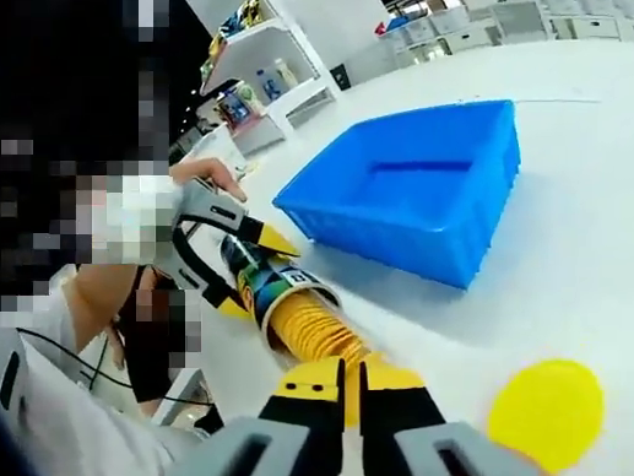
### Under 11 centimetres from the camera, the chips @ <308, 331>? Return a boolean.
False

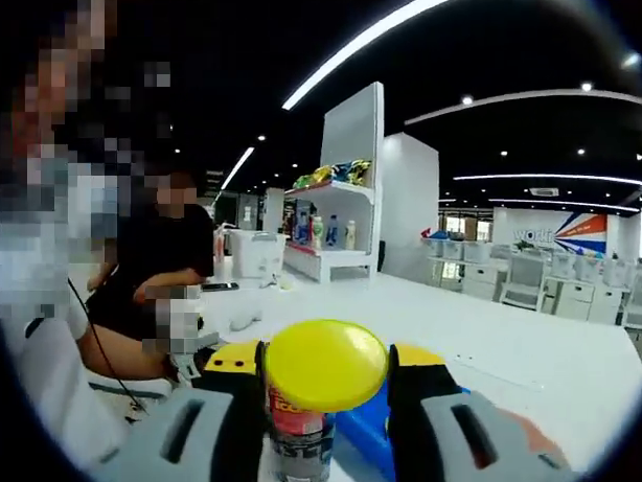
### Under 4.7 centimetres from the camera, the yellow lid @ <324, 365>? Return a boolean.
False

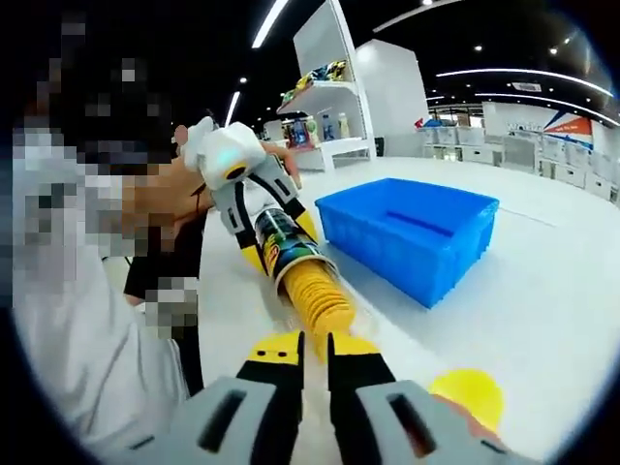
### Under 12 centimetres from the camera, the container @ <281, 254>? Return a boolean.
False

